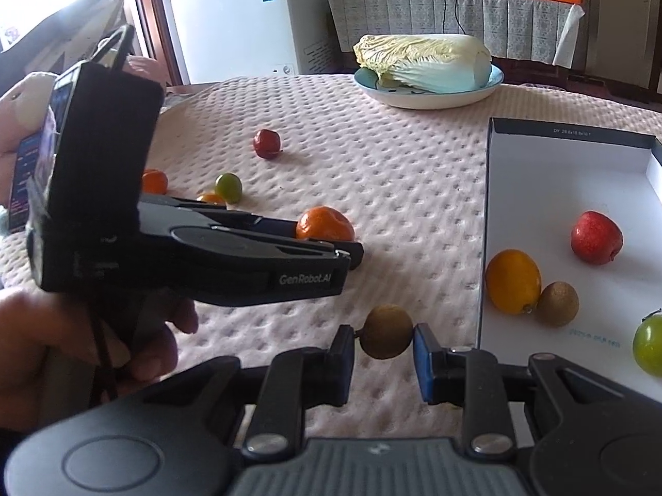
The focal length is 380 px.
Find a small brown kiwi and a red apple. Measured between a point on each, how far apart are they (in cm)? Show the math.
Small brown kiwi: at (388, 331), depth ≈ 13.5 cm
Red apple: at (596, 237), depth ≈ 21.8 cm
Offset across the image ≈ 14.0 cm
Depth offset = 21.8 - 13.5 = 8.3 cm
Total distance = sqrt(offset across the image^2 + depth offset^2) = sqrt(14.0^2 + 8.3^2) = 16.3 cm
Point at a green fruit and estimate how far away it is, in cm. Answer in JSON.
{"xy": [655, 345], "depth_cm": 15.5}
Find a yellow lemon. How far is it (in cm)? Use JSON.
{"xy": [513, 281], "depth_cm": 20.0}
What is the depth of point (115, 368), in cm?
13.2
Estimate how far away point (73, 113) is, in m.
0.083
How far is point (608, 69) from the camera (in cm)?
168.7
